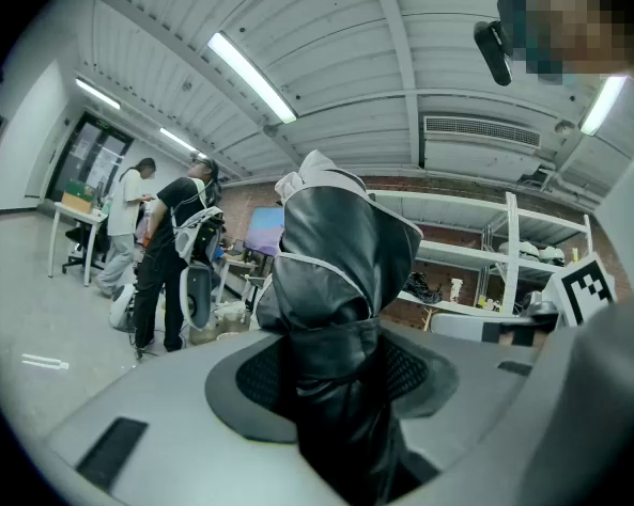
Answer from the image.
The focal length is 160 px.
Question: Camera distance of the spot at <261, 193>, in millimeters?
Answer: About 3381 millimeters.

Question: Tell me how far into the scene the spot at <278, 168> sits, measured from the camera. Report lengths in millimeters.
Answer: Close to 3410 millimeters.

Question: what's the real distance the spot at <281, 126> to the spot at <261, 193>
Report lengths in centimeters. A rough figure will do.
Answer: The distance is about 159 centimeters.

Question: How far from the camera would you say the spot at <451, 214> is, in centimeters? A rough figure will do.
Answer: It's about 127 centimeters away.

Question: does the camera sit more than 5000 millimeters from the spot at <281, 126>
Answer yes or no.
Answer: no

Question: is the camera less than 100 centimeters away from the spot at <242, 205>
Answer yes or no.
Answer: no

